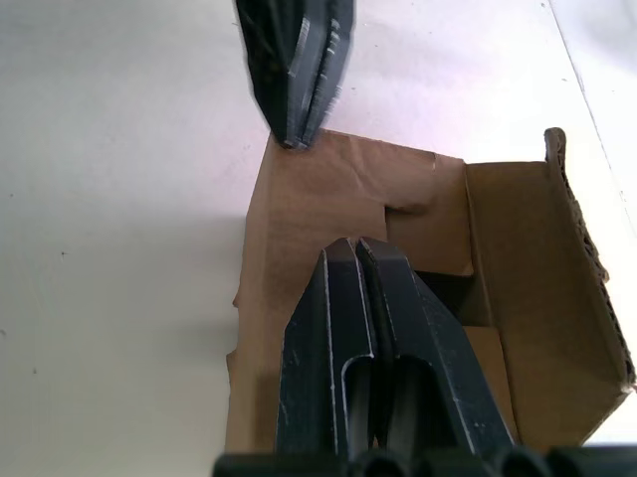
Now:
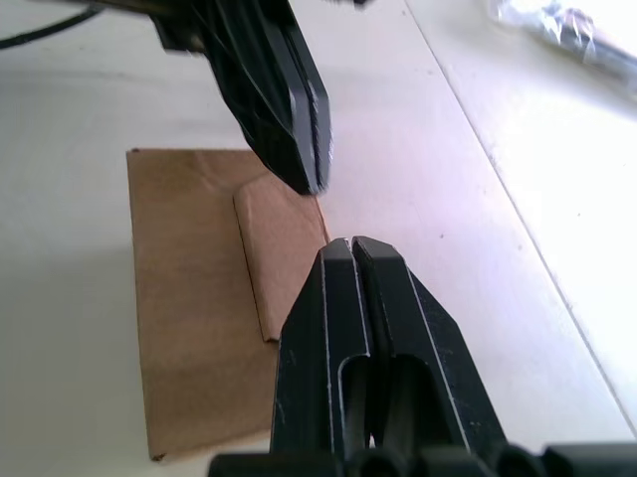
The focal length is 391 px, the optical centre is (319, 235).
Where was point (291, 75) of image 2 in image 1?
moved
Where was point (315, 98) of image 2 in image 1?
moved
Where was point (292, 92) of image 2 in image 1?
moved
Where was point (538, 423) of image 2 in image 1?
out of view
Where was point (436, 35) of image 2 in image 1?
[576, 33]
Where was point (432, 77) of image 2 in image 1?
[566, 83]
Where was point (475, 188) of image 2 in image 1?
[599, 224]
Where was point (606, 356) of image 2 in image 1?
out of view
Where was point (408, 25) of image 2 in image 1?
[547, 16]
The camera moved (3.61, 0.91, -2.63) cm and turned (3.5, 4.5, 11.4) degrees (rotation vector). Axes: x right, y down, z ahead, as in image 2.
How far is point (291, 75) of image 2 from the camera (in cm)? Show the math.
In image 1: it moved, so can't triangulate
Estimated depth ~ 11.2 cm
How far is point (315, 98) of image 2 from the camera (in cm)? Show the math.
In image 1: it moved, so can't triangulate
Estimated depth ~ 12.1 cm
